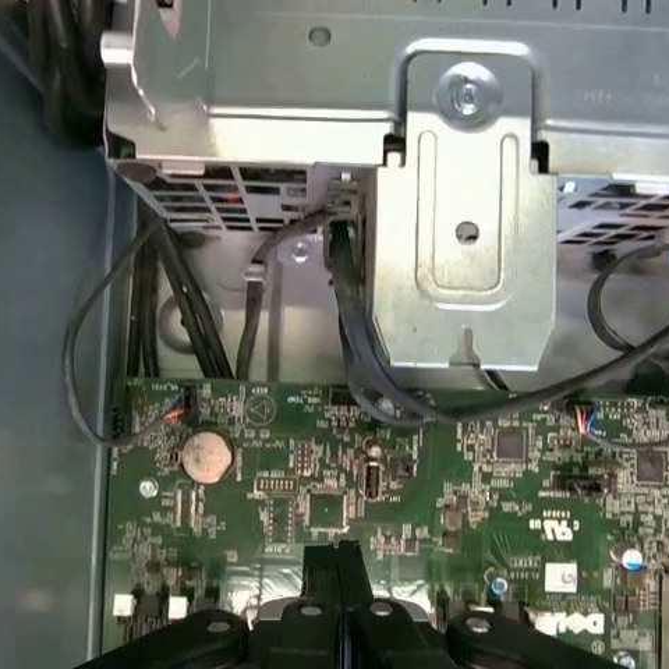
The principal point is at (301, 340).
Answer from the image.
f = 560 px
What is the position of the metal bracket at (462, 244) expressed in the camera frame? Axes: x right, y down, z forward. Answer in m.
(0.042, -0.025, 0.145)

